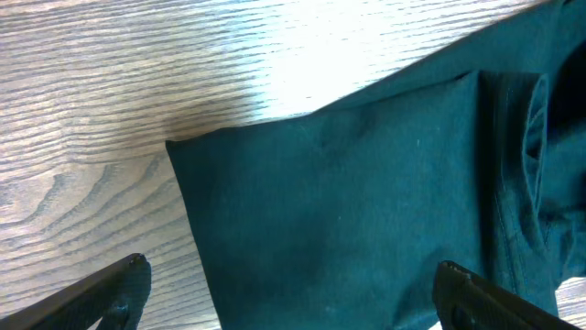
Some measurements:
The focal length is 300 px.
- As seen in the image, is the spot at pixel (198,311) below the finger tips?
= yep
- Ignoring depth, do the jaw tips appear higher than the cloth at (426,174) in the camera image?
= nope
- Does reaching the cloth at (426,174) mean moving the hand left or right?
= right
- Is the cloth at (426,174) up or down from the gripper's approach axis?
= down
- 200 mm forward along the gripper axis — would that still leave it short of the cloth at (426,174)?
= nope
